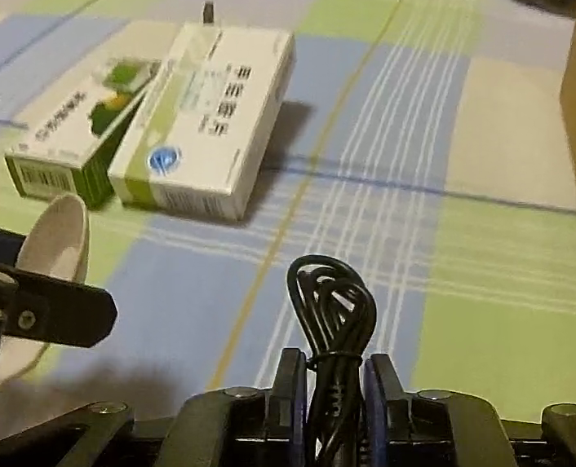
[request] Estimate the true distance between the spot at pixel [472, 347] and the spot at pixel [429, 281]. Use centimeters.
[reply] About 4.1 centimeters.
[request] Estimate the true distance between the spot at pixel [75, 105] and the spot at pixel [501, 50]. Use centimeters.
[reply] About 32.4 centimeters.
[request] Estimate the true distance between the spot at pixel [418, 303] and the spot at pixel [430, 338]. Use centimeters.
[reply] About 2.0 centimeters.
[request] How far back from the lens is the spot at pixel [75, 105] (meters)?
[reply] It's 0.344 meters away.
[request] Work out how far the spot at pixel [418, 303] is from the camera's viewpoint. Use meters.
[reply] Approximately 0.267 meters.
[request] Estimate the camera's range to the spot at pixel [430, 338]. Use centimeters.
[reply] Its depth is about 25.2 centimeters.
